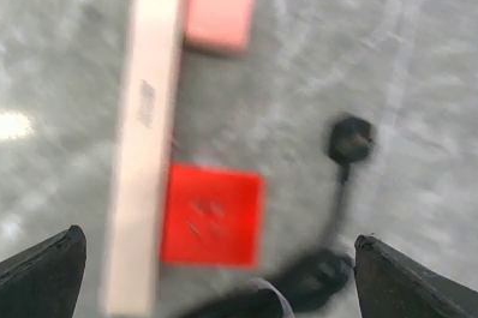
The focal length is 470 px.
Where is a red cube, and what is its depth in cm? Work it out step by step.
Pixel: (209, 215)
Endpoints: (208, 266), (217, 168)
Apparent size = sqrt((217 - 208)^2 + (266 - 168)^2) = 98 px
Actual size: about 5.9 cm
Depth = focal length * actual size / apparent size = 470 * 5.9 / 98 = 28.3 cm
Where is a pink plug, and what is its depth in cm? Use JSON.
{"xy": [219, 15], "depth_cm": 30.5}
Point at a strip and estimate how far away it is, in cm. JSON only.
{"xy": [143, 113], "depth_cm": 27.8}
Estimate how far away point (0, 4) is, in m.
0.29
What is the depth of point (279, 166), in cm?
36.5
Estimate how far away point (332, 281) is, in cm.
36.8
